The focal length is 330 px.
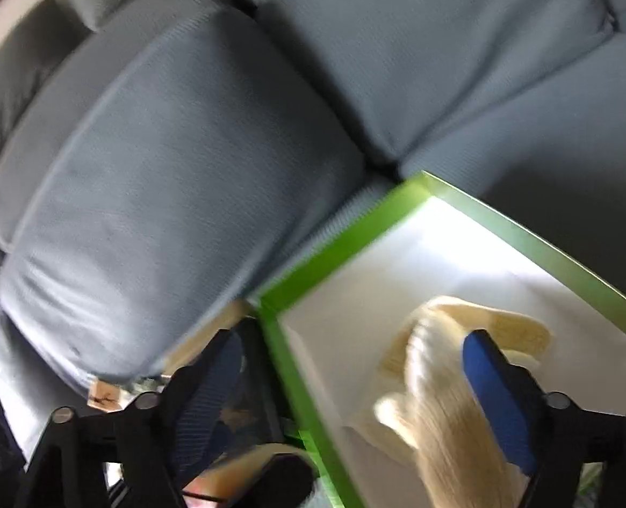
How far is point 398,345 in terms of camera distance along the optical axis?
0.240 metres

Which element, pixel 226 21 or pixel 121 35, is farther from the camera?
pixel 121 35

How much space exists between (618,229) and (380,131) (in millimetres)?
325

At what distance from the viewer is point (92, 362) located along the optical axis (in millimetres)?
451

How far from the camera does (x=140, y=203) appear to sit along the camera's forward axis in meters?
0.366

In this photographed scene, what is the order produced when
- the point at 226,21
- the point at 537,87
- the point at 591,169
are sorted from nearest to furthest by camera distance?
the point at 591,169
the point at 226,21
the point at 537,87

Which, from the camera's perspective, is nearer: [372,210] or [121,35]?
[372,210]

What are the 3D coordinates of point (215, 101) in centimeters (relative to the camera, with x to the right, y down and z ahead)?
(-11.5, -17.2, 34.1)

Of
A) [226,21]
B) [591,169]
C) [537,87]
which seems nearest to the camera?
[591,169]

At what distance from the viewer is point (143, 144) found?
34.6 centimetres

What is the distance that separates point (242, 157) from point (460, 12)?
0.359 metres

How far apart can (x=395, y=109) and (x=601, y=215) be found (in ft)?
0.968

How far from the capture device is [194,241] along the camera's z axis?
1.272 ft

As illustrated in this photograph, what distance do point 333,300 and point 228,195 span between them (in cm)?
18.0

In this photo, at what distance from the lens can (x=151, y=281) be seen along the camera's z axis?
15.64 inches

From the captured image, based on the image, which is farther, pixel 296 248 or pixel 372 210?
pixel 296 248

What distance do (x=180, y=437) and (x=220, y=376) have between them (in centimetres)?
2.9

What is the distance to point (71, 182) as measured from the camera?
362 millimetres

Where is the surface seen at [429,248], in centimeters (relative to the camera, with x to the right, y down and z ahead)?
(10.1, -0.5, 27.7)

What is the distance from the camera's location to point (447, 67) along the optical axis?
0.375m

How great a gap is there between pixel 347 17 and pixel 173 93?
242 mm

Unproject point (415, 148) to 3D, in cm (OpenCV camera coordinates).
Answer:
(14.5, -15.2, 44.5)

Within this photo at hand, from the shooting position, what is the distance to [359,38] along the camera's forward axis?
36.6 centimetres
